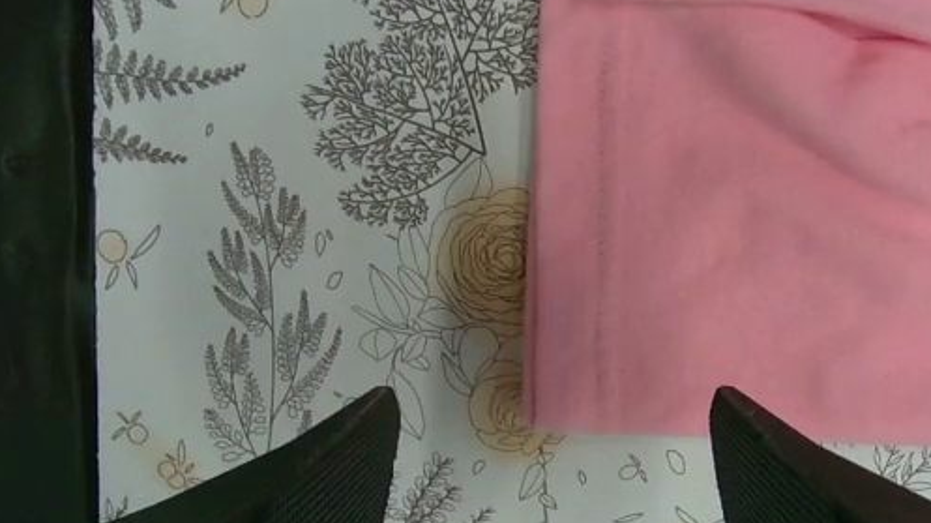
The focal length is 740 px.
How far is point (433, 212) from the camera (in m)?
0.194
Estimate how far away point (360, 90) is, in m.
0.187
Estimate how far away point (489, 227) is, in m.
0.196
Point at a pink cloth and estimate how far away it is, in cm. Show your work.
Location: (888, 235)
Edges: (840, 439), (856, 27)
Size in pixels = √((856 - 840)² + (439 - 27)²) = 412 px
Real size ≈ 11.4 cm
Depth = focal length · real size / size in pixels = 740 · 11.4 / 412 = 20.5 cm
